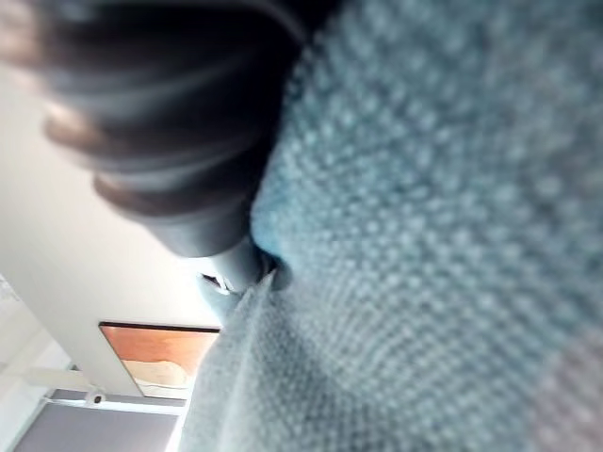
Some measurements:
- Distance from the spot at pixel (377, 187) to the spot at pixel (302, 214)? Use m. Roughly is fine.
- The distance is about 0.02 m.
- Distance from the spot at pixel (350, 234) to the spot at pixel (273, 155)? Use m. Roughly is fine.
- The distance is about 0.03 m.
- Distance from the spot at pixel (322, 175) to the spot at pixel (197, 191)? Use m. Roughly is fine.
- The distance is about 0.03 m.
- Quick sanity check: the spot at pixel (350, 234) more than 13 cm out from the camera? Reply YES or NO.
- NO.
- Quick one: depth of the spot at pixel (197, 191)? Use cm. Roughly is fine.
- 6 cm.
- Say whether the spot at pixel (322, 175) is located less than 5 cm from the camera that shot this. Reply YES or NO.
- NO.
